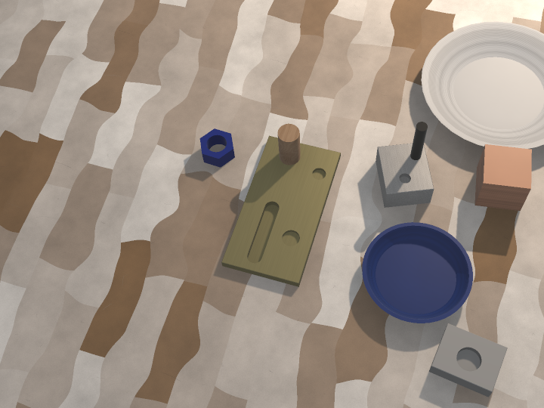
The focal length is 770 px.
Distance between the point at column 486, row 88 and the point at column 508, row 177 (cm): 16.6
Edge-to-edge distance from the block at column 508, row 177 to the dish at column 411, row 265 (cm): 5.9
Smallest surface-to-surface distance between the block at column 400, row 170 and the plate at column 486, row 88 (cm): 4.0
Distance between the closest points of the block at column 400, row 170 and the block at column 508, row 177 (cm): 5.1
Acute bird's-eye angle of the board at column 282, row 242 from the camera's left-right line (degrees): 72
